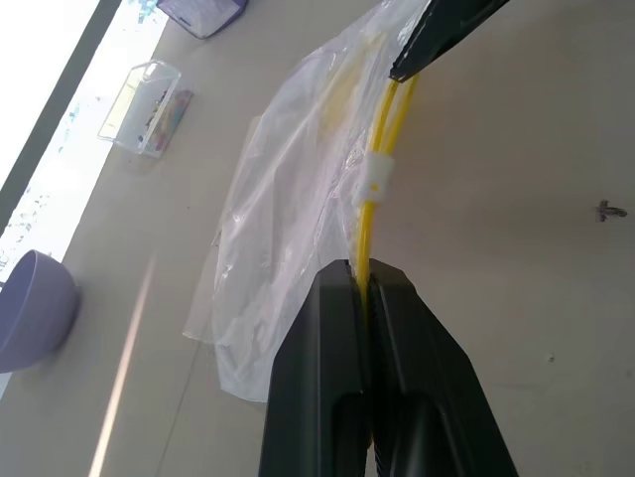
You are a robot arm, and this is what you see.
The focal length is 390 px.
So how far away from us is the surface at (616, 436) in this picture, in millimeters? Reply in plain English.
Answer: The camera is separated from the surface at (616, 436) by 94 mm.
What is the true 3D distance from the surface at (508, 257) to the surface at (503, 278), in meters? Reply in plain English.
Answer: The direct distance between the surface at (508, 257) and the surface at (503, 278) works out to 0.007 m.
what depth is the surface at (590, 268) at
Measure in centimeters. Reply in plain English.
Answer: In this image, the depth of the surface at (590, 268) is roughly 11.1 cm.
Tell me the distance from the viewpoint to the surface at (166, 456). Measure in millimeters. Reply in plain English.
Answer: The range from the camera to the surface at (166, 456) is 220 mm.
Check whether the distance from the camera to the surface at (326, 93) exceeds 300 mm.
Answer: no
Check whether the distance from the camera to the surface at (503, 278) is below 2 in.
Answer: no
